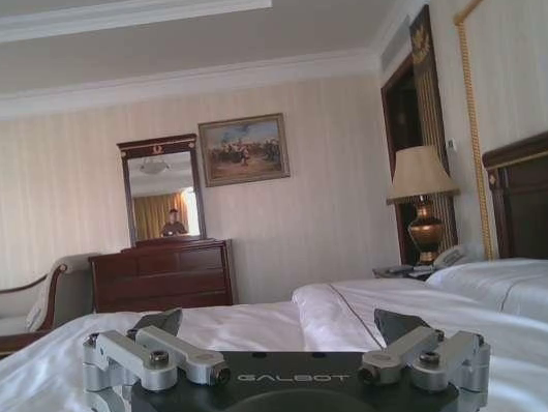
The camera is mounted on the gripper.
Prompt: distance from camera to the spot at (65, 98)?
Response: 12.3 feet.

Prompt: Determine the distance from the spot at (424, 0) to the spot at (202, 37).
Response: 5.3 feet.

Prompt: If you measured from the camera, how much farther would the spot at (202, 37) be than the spot at (424, 0)?
Response: 1.6 feet.

Prompt: Order the spot at (539, 119) and the spot at (378, 175) by distance to the camera: which is closest?
Response: The spot at (539, 119).

Prompt: Please report the distance between the lens and the spot at (284, 34).
Response: 10.9 feet.

Prompt: I want to know how far the spot at (398, 60) is from the camera.
Response: 10.8 feet.

Prompt: Quick check: how far is the spot at (65, 98) from the spot at (378, 175)?
Response: 9.8 feet.

